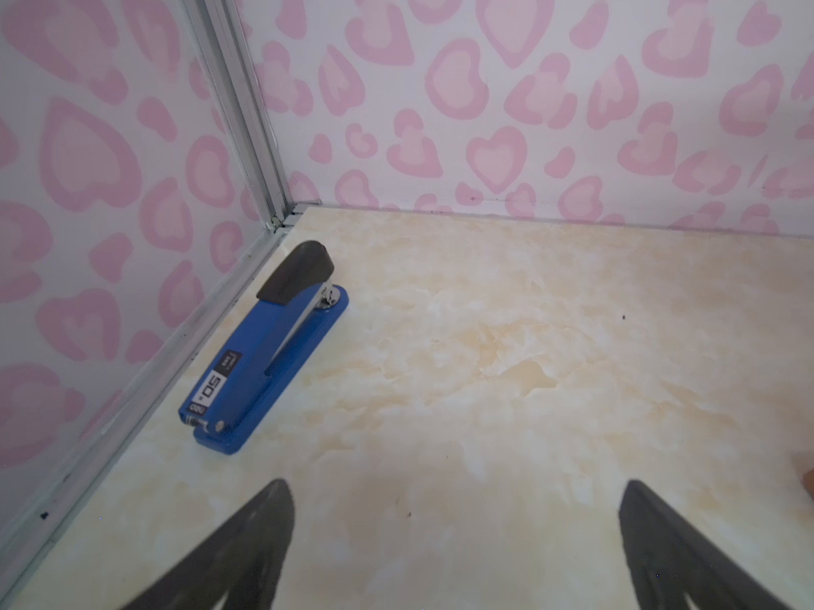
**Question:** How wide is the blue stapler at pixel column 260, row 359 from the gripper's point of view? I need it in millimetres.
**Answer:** About 51 mm.

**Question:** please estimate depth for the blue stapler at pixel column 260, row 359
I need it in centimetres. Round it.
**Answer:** About 23 cm.

